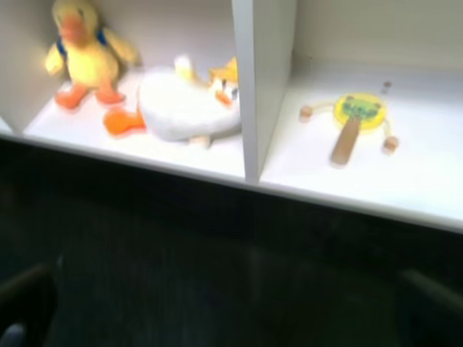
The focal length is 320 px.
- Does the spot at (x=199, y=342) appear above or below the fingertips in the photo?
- Below.
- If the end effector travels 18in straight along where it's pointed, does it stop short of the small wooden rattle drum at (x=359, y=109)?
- No.
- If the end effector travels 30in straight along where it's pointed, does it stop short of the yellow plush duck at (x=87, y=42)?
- No.
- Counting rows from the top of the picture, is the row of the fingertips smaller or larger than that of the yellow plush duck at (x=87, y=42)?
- Larger.
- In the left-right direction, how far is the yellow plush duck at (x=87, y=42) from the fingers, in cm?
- Left: 15.6cm.
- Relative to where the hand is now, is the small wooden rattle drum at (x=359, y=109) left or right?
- Right.
